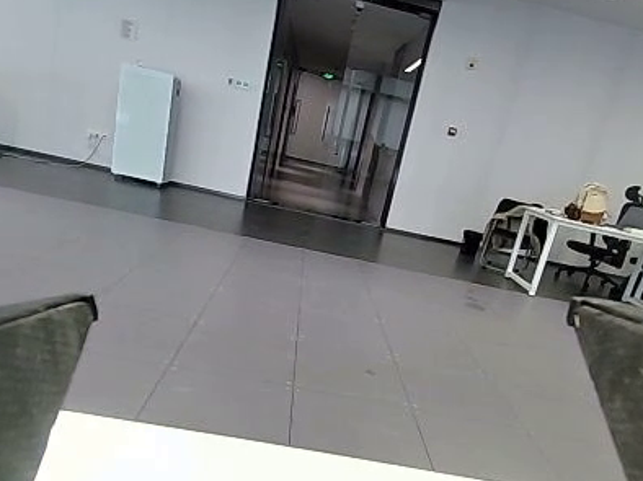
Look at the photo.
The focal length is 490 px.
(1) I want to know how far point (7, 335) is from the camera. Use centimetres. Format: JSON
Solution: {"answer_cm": 7.1}
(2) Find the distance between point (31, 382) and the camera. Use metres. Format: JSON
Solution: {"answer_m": 0.077}
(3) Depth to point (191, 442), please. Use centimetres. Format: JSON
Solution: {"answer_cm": 36.6}
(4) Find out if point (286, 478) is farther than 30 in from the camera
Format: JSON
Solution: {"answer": false}
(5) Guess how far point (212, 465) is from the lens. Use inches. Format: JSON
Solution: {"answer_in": 13.6}
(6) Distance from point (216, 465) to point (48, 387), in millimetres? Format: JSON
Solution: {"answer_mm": 302}
